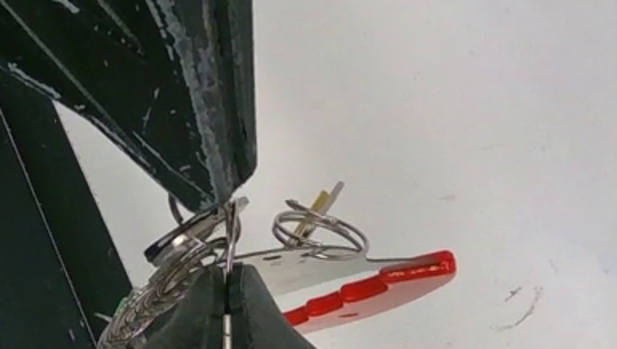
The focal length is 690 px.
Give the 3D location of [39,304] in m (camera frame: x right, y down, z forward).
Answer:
(-0.179, 0.087, 0.441)

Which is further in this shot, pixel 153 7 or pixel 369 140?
pixel 369 140

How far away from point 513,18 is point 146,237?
0.335 m

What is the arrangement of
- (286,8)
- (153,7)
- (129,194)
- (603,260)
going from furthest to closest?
(286,8)
(603,260)
(129,194)
(153,7)

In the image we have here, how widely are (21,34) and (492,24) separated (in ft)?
1.619

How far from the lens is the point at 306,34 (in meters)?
0.539

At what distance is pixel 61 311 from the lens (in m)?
0.442

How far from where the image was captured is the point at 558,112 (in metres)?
0.544

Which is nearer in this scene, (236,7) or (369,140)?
(236,7)

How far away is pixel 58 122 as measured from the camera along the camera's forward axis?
1.604ft

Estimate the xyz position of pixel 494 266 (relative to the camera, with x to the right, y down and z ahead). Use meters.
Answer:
(0.127, 0.064, 0.494)

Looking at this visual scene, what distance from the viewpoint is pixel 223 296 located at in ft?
0.394

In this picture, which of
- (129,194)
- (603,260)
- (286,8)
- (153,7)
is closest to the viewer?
(153,7)

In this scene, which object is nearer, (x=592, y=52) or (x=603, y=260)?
(x=603, y=260)

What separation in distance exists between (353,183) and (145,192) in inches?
5.83

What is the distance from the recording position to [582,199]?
52.1 cm

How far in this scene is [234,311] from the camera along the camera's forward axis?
11.2cm

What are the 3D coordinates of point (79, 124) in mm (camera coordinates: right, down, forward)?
(-167, -37, 490)

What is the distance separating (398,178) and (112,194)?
0.203 meters

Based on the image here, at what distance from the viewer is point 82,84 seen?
0.406 ft

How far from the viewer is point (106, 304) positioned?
1.470 ft

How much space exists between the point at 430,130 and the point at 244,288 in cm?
41.7

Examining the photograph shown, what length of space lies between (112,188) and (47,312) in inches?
3.79
